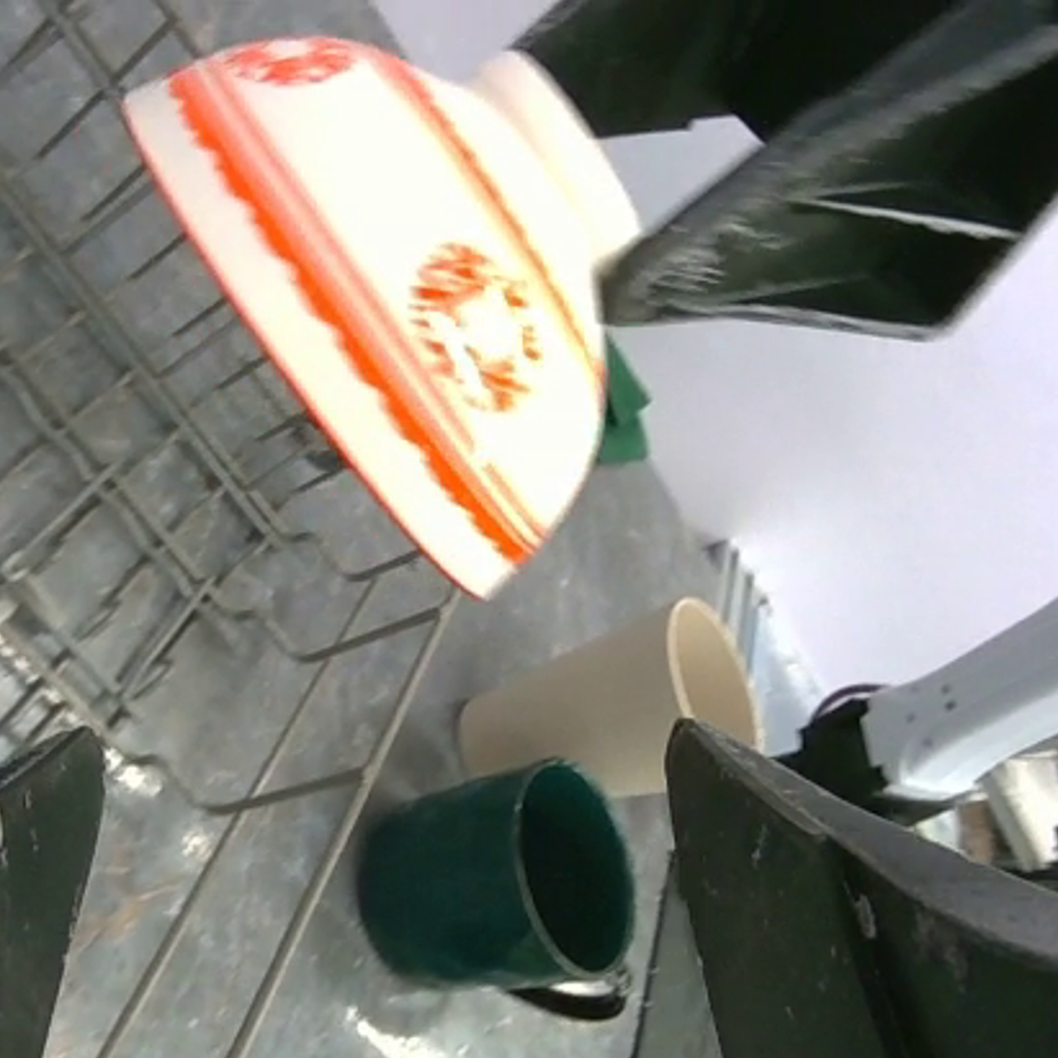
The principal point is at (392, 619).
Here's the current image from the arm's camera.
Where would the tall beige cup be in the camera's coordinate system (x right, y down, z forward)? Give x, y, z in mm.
(95, 38, 454)
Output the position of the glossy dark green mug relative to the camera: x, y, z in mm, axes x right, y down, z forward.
(39, 100, 380)
